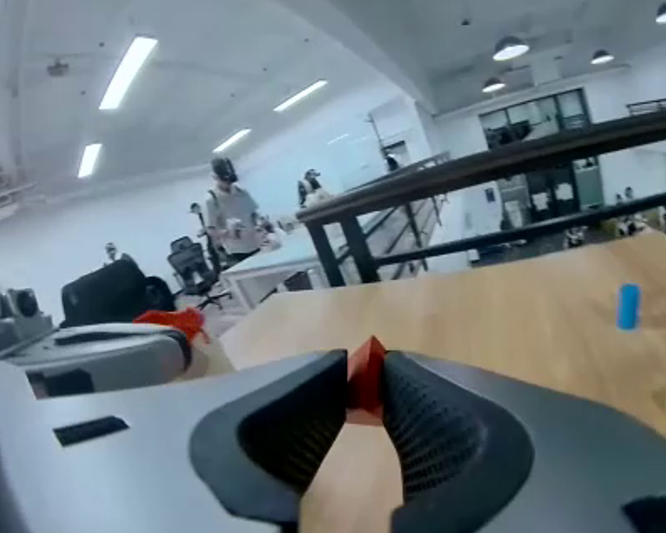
Operator: Please compare point <195, 248> and point <582, 371> and say which is nearer to the camera.
Robot: Point <582, 371>.
Operator: Is the distance from the camera to point <354, 299> greater than the distance to point <195, 113>?
Robot: No.
Operator: what depth is point <158, 96> at
Robot: 3.39 metres.
Operator: What distance separates point <502, 10> from the camera?
Robot: 2.30 metres.
